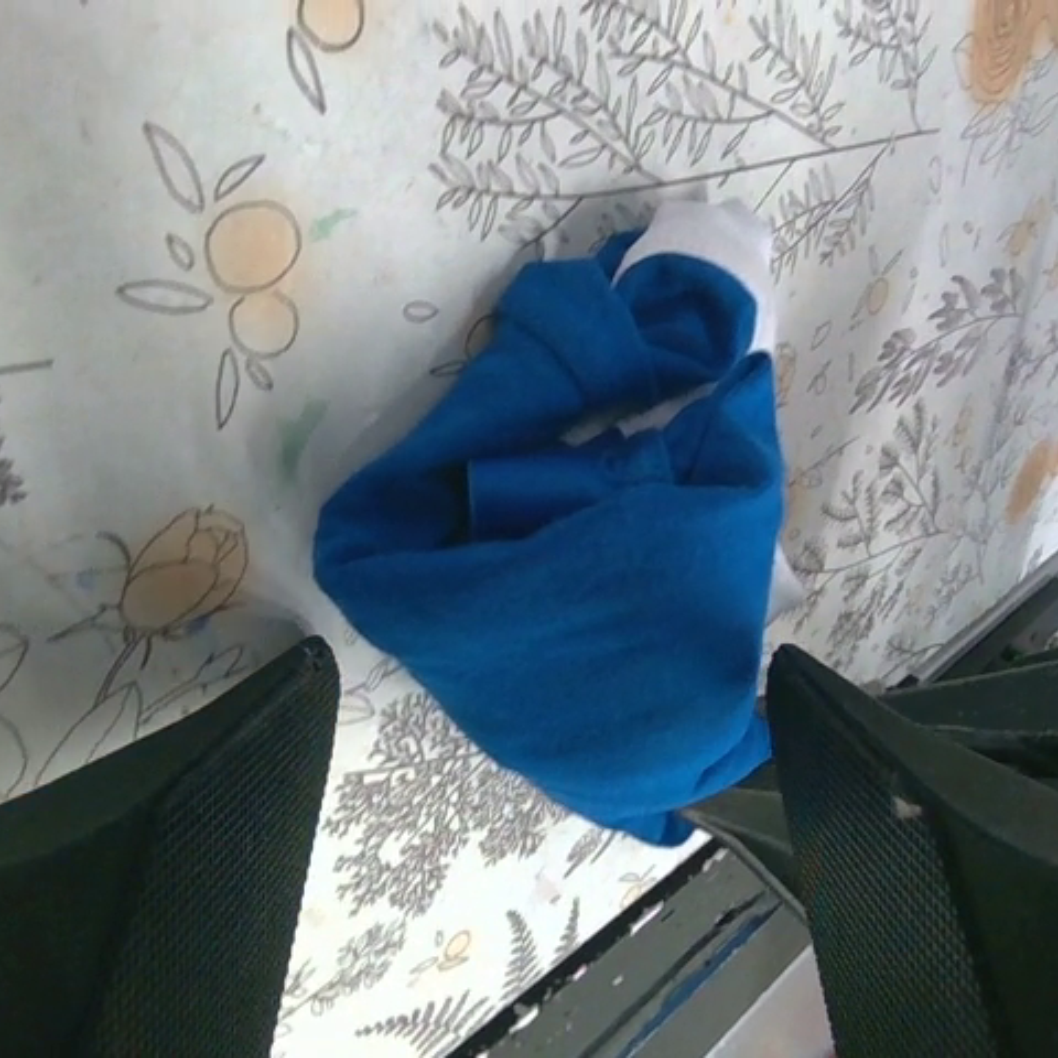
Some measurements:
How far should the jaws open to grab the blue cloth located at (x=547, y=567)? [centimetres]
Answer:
6.2
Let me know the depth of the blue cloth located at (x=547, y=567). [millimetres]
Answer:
133
